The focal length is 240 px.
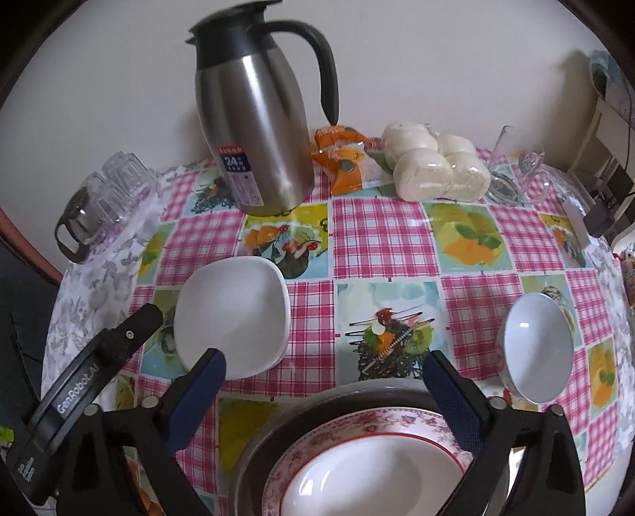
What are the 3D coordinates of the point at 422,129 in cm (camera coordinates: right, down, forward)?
(14.8, -22.2, 29.0)

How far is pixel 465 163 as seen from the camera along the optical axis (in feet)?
0.843

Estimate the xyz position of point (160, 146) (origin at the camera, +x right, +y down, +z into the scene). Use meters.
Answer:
(-0.355, -0.293, 0.389)

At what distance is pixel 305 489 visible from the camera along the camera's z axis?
4.36 inches

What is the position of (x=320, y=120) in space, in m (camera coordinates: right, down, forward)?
(-0.003, -0.297, 0.384)

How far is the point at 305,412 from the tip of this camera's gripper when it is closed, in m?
0.069

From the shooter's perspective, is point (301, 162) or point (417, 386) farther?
point (301, 162)

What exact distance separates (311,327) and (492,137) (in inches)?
21.74

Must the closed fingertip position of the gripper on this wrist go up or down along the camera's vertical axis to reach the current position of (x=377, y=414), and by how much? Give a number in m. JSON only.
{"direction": "down", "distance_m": 0.061}

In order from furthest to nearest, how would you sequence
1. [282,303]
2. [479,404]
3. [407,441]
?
1. [282,303]
2. [407,441]
3. [479,404]

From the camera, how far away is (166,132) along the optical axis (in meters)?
0.365

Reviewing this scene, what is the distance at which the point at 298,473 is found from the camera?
11.2 cm

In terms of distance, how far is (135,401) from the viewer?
0.706 ft

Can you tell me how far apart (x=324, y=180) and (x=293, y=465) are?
14.25 inches

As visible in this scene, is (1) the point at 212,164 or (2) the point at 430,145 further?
(1) the point at 212,164

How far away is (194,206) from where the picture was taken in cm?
35.6

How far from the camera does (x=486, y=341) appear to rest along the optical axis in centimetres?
22.2

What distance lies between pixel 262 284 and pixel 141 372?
0.680 feet

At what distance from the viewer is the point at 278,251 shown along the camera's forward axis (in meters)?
0.295

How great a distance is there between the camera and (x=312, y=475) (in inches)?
4.49

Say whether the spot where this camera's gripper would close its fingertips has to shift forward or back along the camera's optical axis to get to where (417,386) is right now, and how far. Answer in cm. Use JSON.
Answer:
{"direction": "forward", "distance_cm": 3.0}

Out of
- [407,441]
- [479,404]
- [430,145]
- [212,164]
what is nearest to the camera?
[479,404]

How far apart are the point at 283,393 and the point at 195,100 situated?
505 millimetres

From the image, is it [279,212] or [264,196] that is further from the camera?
[279,212]

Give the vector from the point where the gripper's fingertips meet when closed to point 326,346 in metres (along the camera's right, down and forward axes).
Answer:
(0.003, 0.030, 0.110)

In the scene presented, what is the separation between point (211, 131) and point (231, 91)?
5.4 centimetres

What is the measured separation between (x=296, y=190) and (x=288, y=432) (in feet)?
0.922
